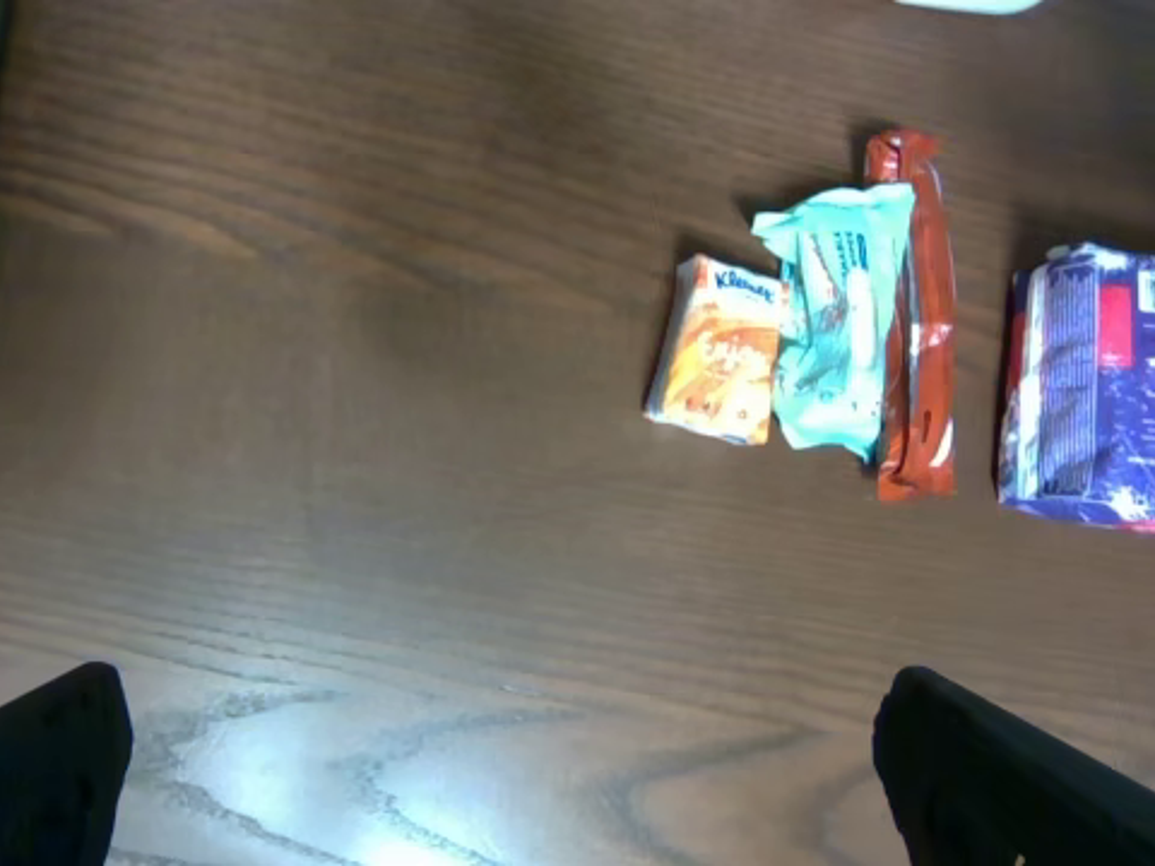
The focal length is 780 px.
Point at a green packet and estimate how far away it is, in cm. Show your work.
Location: (836, 239)
Edges: (800, 448), (836, 191)
Size in pixels = sqrt((836 - 800)**2 + (448 - 191)**2) = 260 px
Physical size ~ 11.5 cm
Distance from the camera = focal length * physical size / size in pixels = 780 * 11.5 / 260 = 34.5 cm
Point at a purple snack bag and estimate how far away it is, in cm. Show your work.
Location: (1134, 419)
Edges: (1129, 529), (1152, 255)
Size in pixels = sqrt((1152 - 1129)**2 + (529 - 255)**2) = 275 px
Physical size ~ 12.2 cm
Distance from the camera = focal length * physical size / size in pixels = 780 * 12.2 / 275 = 34.6 cm
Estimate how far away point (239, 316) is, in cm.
33.9
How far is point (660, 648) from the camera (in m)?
0.357
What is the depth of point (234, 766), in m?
0.328
